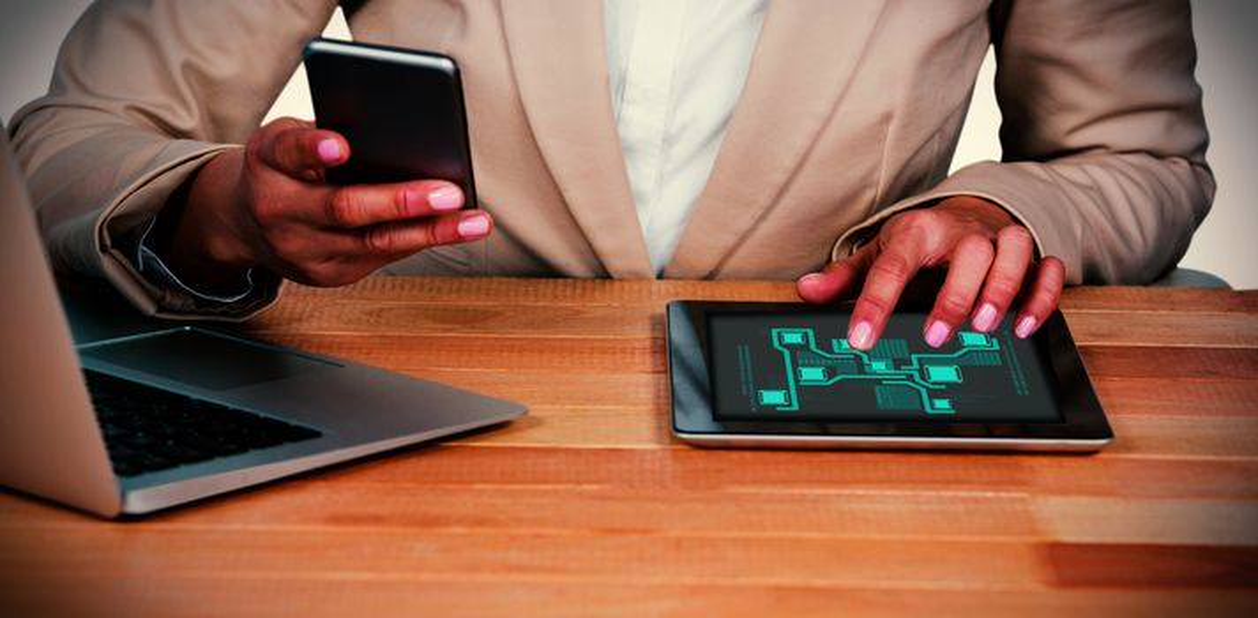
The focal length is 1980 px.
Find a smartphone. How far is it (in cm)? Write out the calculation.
Location: (391, 113)
Edges: (306, 46), (474, 182)
Span in pixels = √((474 − 306)² + (182 − 46)²) = 216 px
Physical span ≈ 9.0 cm
Depth = focal length × physical span / span in pixels = 1980 × 9.0 / 216 = 82.5 cm
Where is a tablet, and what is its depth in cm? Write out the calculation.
Location: (873, 385)
Edges: (668, 368), (1099, 403)
Span in pixels = √((1099 − 668)² + (403 − 368)²) = 432 px
Physical span ≈ 19.2 cm
Depth = focal length × physical span / span in pixels = 1980 × 19.2 / 432 = 88.0 cm
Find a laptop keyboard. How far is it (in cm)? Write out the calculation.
Location: (175, 426)
Edges: (96, 417), (320, 435)
Span in pixels = √((320 − 96)² + (435 − 417)²) = 225 px
Physical span ≈ 9.2 cm
Depth = focal length × physical span / span in pixels = 1980 × 9.2 / 225 = 81.0 cm
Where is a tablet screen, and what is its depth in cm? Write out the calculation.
Location: (875, 375)
Edges: (709, 361), (1048, 385)
Span in pixels = √((1048 − 709)² + (385 − 361)²) = 340 px
Physical span ≈ 15.3 cm
Depth = focal length × physical span / span in pixels = 1980 × 15.3 / 340 = 89.1 cm
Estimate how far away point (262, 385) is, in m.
0.865
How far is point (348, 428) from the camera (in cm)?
83.0
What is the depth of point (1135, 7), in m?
1.136
